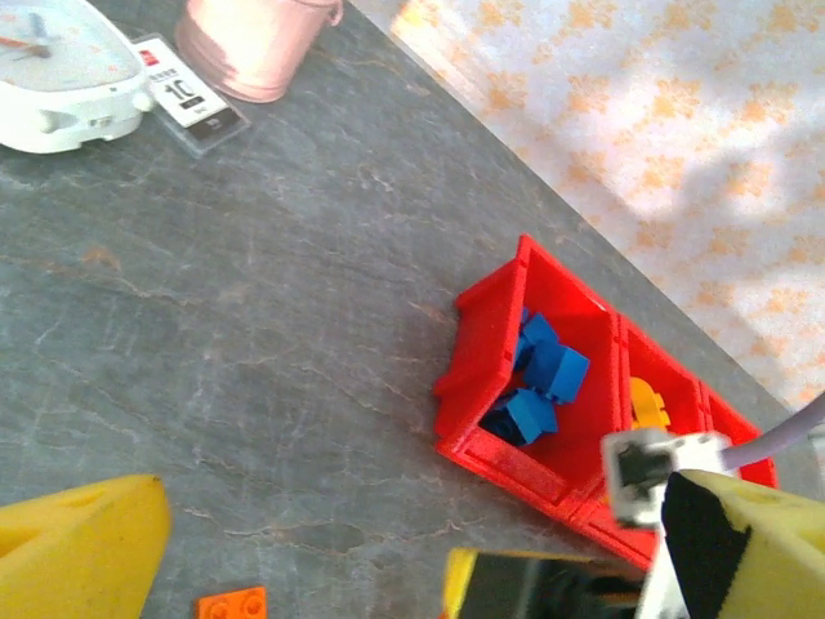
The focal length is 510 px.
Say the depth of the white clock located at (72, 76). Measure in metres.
0.276 m

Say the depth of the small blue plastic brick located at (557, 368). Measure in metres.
0.392 m

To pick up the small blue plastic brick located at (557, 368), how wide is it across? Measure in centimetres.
4.3 cm

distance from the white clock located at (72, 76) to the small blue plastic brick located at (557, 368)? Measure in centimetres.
36.5 cm

